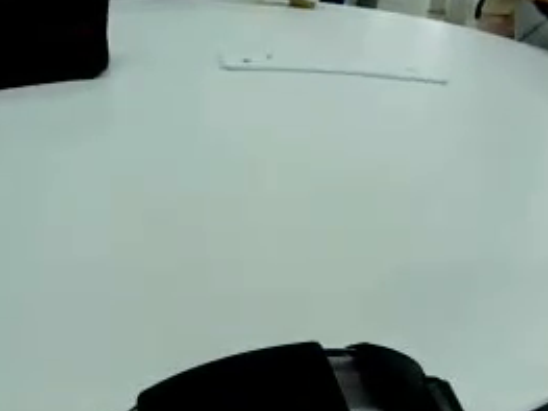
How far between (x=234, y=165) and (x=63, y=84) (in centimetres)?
25.8

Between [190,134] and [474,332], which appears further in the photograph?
[190,134]

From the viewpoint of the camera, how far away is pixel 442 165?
1.166ft

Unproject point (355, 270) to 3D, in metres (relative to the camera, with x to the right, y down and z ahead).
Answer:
(0.044, 0.035, 0.236)

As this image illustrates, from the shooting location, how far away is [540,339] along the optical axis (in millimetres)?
201

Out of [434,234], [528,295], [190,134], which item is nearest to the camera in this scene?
[528,295]

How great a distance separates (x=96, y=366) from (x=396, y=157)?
28.1cm

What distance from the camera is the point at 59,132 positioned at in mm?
340

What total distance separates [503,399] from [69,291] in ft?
0.707

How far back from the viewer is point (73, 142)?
32.7 cm

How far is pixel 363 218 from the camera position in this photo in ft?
0.914

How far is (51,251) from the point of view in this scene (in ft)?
0.734

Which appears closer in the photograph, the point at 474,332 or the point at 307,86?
the point at 474,332

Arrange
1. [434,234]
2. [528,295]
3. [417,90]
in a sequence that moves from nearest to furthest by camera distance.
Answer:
[528,295] → [434,234] → [417,90]

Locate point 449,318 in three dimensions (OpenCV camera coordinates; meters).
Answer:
(0.091, 0.058, 0.212)

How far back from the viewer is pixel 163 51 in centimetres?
56.4

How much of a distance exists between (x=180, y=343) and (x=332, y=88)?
0.376 metres

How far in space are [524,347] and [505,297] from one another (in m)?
0.038

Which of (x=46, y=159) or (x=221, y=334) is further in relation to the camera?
(x=46, y=159)

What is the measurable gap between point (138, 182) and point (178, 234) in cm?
6.3

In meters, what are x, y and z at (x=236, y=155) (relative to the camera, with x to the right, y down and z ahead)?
(-0.028, -0.038, 0.330)

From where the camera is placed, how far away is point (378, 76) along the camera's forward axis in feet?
1.844

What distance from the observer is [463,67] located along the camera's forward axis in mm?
698
